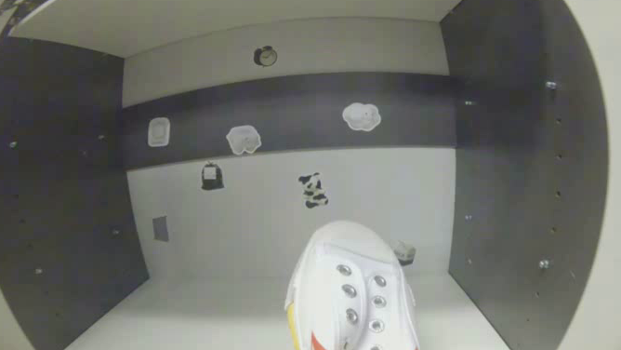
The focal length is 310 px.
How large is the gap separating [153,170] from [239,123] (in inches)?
6.24

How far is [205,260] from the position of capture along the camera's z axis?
0.42 metres

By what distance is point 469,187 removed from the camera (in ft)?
1.12

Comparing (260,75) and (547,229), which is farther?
(260,75)

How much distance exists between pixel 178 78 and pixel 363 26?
0.929 ft

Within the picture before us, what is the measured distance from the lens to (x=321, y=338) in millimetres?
126

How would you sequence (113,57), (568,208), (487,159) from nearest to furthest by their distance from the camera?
(568,208) < (487,159) < (113,57)

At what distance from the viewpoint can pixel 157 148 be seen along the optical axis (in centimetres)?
41.7

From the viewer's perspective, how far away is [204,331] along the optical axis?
0.28 m

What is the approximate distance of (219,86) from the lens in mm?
407

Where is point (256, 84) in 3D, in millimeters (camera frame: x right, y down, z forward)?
(-76, -149, 403)

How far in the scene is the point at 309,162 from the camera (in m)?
0.40

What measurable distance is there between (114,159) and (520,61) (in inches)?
20.91

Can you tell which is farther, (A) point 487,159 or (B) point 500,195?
(A) point 487,159

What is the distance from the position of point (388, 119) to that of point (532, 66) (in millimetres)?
223

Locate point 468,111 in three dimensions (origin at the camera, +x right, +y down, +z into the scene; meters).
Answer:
(0.196, -0.103, 0.337)

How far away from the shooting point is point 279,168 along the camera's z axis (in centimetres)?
40.7

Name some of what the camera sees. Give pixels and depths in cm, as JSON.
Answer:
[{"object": "shoe cabinet", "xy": [280, 334], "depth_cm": 27.2}, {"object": "white shoe", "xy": [353, 297], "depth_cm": 14.8}]
